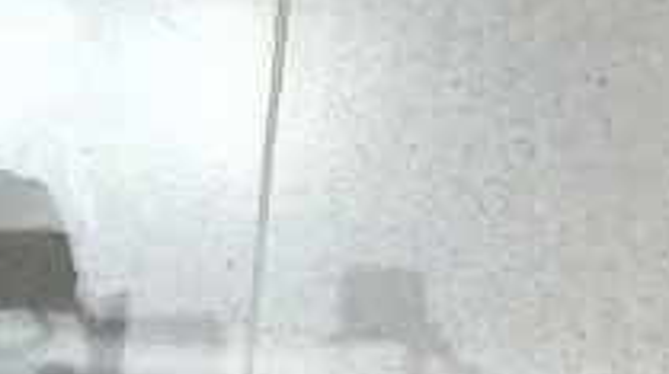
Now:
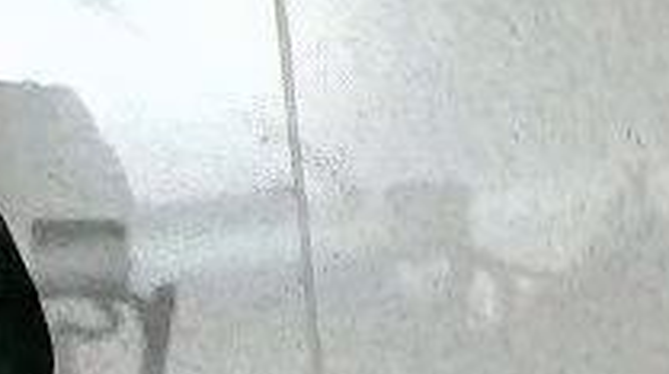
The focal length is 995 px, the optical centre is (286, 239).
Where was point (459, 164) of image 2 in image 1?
[408, 324]
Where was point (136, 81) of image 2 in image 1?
[118, 188]
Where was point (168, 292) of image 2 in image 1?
out of view
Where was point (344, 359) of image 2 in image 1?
out of view
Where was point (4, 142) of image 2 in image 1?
out of view
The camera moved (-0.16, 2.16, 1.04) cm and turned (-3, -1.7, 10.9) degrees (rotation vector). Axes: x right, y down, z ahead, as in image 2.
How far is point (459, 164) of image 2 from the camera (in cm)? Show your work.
In image 1: (408, 324)
Lens distortion: small
Corrected for the turn = (408, 324) rotated by (3, 1.7, -10.9) degrees = (447, 245)
Disparity in y = 245 − 164 = 81 px
Pixels from centre = 245 − 239 = 6 px
Depth = (focal length × move down − pixels from centre × move ahead) ÷ disparity = (995 × 2.16 − 6 × 1.04) ÷ 81 = (2149.2 − 6.24) ÷ 81 = 2142.96 ÷ 81 = 26.5 cm
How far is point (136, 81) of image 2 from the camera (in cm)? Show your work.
In image 1: (118, 188)
Lens distortion: small
Corrected for the turn = (118, 188) rotated by (3, 1.7, -10.9) degrees = (136, 166)
Disparity in y = 166 − 81 = 85 px
Pixels from centre = 166 − 239 = -73 px
Depth = (focal length × move down − pixels from centre × move ahead) ÷ disparity = (995 × 2.16 − (-73) × 1.04) ÷ 85 = (2149.2 − (-75.92)) ÷ 85 = 2225.12 ÷ 85 = 26.2 cm
